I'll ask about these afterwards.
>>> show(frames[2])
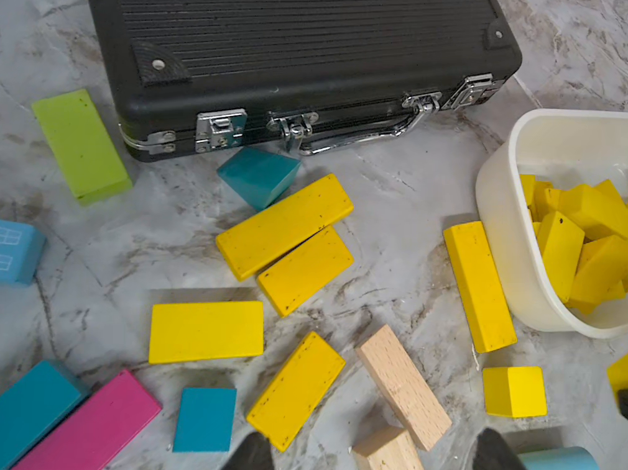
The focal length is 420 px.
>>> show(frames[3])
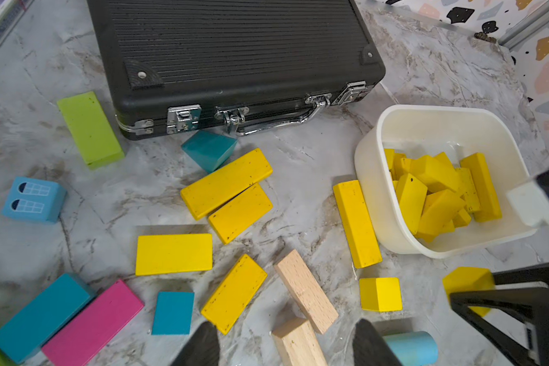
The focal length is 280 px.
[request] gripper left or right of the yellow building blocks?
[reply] Left.
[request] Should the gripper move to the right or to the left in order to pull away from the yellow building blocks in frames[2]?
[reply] Left.
